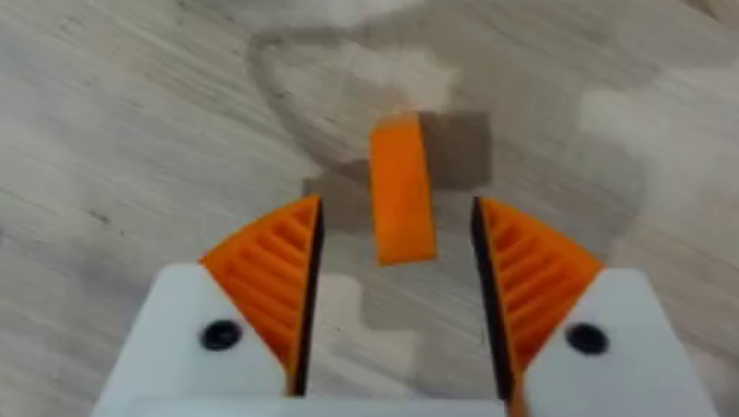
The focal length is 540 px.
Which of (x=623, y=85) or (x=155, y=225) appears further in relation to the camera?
(x=155, y=225)

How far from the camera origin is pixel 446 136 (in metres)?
0.26

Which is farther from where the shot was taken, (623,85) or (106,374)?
(106,374)

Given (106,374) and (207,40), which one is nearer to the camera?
(207,40)

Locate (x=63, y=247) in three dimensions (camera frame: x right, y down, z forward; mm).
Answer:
(-158, 20, 287)

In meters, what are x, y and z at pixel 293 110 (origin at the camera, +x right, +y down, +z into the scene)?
(-0.036, -0.047, 0.260)

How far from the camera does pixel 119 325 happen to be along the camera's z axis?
29.8 cm

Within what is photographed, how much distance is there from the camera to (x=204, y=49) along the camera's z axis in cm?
25.6

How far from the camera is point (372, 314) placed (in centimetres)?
28.4

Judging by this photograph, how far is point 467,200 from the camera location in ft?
0.87

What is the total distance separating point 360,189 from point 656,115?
14.4 centimetres

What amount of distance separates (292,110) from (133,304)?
0.445 feet

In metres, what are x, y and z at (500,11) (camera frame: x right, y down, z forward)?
(0.059, -0.089, 0.241)

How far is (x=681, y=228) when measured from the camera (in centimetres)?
25.9

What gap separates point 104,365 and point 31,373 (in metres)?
0.04

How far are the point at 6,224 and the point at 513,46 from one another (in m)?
0.27

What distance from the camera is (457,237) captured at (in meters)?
0.27

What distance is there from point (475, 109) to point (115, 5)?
174mm

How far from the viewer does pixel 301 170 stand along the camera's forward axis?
26.7 centimetres

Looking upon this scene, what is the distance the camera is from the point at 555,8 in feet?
0.78

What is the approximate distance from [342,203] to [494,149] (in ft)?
0.26
